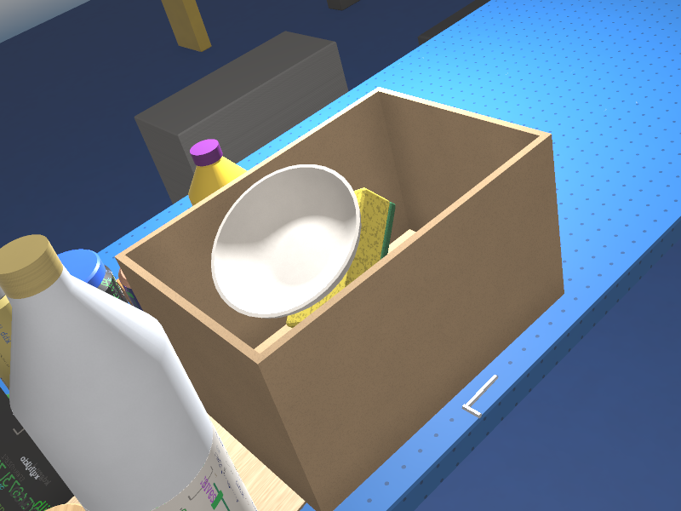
Q1. How far is the hex key at x=477, y=396 away from the bowl at x=286, y=242 (cm)?
A1. 20

Q2. Please tell me whether the hex key at x=477, y=396 or point x=127, y=497 is farther from the camera.
A2. hex key at x=477, y=396

Q3. In terms of distance to the camera, which is greater: point x=7, y=447 or point x=435, y=155?
A3. point x=435, y=155

